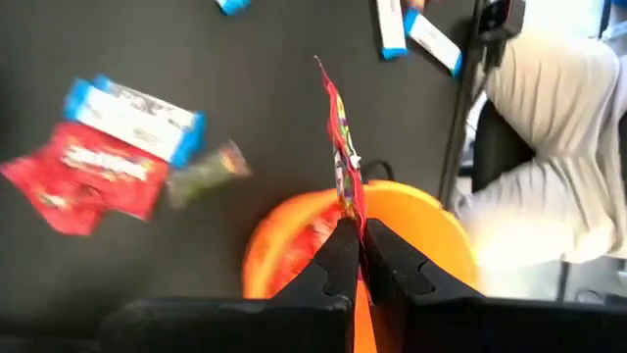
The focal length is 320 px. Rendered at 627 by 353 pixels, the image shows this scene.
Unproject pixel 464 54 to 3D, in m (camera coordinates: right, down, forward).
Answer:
(0.199, -0.168, 0.422)

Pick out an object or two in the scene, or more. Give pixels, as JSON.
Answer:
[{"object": "red candy wrapper", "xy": [341, 147]}]

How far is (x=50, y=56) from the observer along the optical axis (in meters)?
0.25

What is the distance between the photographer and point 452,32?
414mm

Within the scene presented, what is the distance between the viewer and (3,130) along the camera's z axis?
0.24 meters

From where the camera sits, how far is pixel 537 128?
1.756 ft

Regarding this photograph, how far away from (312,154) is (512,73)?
40.3 cm

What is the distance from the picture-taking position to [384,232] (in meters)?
0.09

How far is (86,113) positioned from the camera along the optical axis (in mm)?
250

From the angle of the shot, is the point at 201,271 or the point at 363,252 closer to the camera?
the point at 363,252

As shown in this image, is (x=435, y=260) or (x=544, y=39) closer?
(x=435, y=260)

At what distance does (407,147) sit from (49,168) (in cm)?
34.9

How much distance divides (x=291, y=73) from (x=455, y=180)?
0.25m

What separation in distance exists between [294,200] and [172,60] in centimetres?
17.2

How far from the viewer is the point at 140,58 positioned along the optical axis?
0.913 ft

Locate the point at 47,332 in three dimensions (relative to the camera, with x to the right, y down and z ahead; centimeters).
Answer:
(-21.8, 12.4, 25.4)

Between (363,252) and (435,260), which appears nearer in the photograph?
(363,252)

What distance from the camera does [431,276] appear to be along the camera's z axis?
6.5cm
